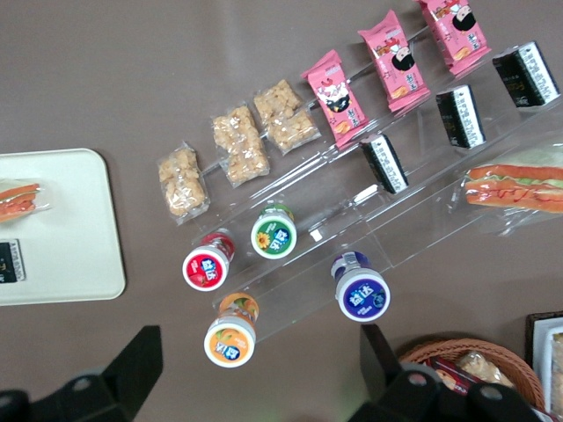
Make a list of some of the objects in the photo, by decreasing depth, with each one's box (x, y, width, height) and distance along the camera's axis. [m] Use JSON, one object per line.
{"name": "white tray", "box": [0, 149, 125, 156], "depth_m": 0.593}
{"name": "black snack package", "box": [0, 239, 26, 45], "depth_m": 0.590}
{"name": "clear plastic display rack", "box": [193, 28, 369, 313], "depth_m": 0.569}
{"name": "white tray", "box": [532, 317, 31, 95], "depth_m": 0.569}
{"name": "brown wicker basket", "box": [400, 338, 145, 72], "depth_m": 0.568}
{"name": "packaged sandwich", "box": [0, 179, 49, 44], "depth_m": 0.549}
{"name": "pink snack package", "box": [302, 50, 66, 99], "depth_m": 0.479}
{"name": "pink snack package", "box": [358, 10, 72, 103], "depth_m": 0.470}
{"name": "pink snack package", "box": [413, 0, 78, 76], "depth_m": 0.453}
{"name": "black snack package", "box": [361, 134, 47, 60], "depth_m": 0.413}
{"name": "black snack package", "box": [436, 85, 50, 64], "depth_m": 0.405}
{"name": "black snack package", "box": [493, 41, 67, 66], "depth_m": 0.394}
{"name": "packaged sandwich", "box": [464, 143, 99, 71], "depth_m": 0.337}

